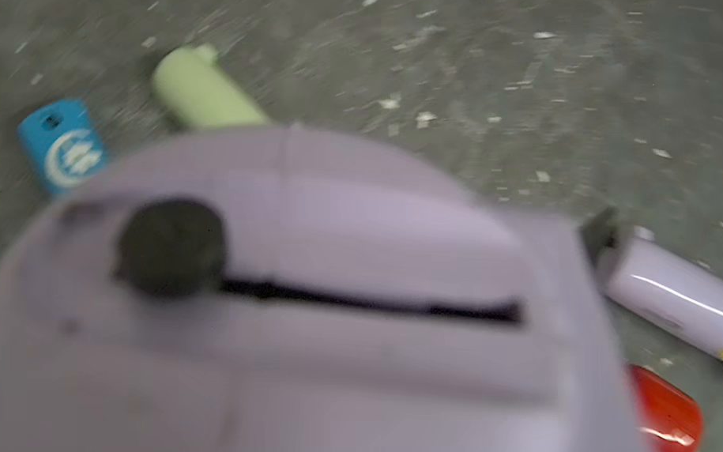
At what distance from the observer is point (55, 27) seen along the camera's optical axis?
312 mm

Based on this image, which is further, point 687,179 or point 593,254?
point 687,179

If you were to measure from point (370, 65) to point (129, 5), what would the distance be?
0.16 metres

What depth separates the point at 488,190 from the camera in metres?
0.34

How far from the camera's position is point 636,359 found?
13.03 inches

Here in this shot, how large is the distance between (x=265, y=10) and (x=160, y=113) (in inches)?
3.89

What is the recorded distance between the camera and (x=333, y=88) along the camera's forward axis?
0.34 metres

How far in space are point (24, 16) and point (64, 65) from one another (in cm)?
4.4

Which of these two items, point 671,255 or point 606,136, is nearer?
point 671,255

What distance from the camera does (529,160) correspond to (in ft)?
1.17

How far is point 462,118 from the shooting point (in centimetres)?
35.4

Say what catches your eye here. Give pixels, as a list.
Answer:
- black round knob [172,247]

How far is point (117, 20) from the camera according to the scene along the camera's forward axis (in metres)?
0.32

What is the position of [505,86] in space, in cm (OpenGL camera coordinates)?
(9.1, 8.7, -36.9)

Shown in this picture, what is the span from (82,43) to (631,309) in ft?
1.18

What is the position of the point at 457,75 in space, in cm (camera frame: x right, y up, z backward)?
(6.1, 9.4, -36.4)

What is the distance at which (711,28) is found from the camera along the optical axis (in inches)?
16.62
